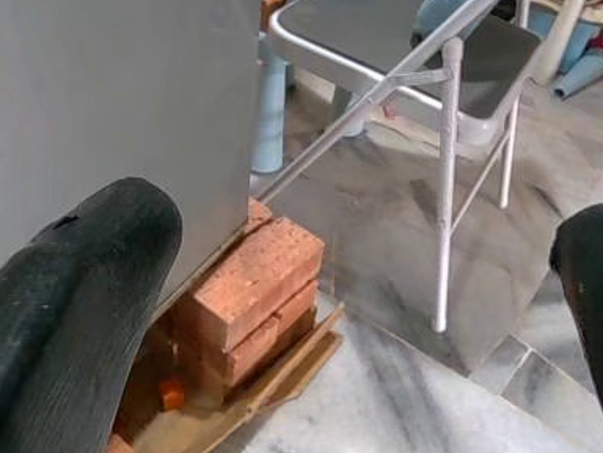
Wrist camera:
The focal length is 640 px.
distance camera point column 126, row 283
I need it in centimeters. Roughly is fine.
9 centimetres

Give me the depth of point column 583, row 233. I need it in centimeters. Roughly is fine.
10 centimetres

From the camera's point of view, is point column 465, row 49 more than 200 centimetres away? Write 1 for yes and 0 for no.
0

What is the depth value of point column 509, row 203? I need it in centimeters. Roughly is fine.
134 centimetres

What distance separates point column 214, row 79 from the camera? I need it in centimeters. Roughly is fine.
65 centimetres

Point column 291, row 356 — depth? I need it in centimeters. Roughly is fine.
93 centimetres

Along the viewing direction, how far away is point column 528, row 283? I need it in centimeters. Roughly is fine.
117 centimetres

